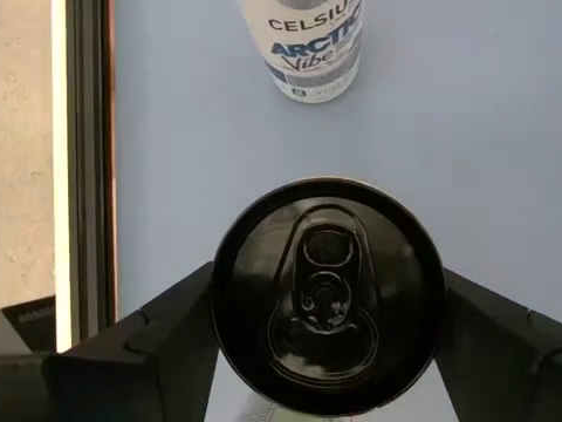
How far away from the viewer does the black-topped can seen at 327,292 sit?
Approximately 9.0 cm.
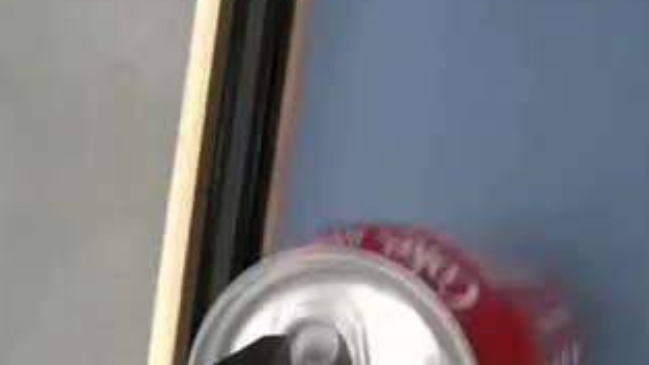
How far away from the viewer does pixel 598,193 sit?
Approximately 20.1 cm.
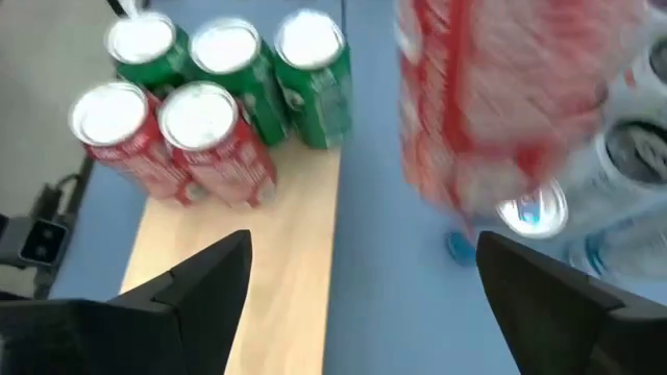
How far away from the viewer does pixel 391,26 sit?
Approximately 49.2 cm.
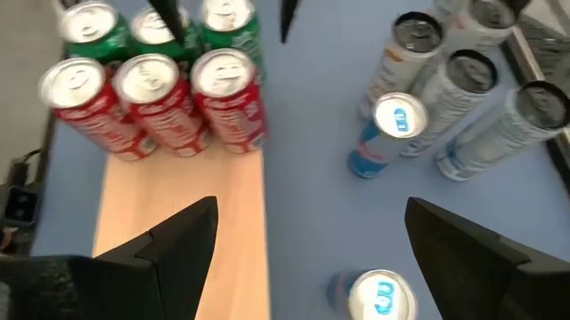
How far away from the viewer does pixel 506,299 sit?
Approximately 6.3 cm.
